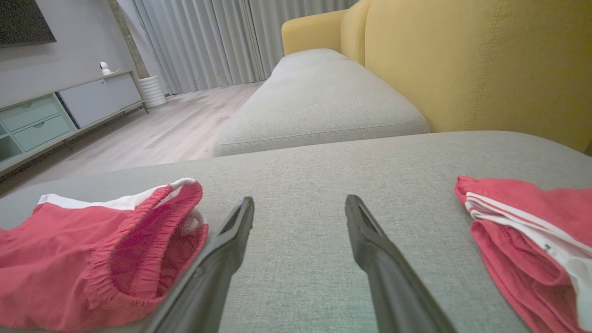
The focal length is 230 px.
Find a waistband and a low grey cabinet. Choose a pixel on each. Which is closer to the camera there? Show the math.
Waistband: pixel (139, 240), depth ≈ 16.4 cm
Low grey cabinet: pixel (70, 106), depth ≈ 182.0 cm
Comparison: 16.4 < 182.0
Answer: waistband
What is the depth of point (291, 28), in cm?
243.3
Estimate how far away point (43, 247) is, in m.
0.16
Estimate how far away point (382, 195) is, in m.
0.23
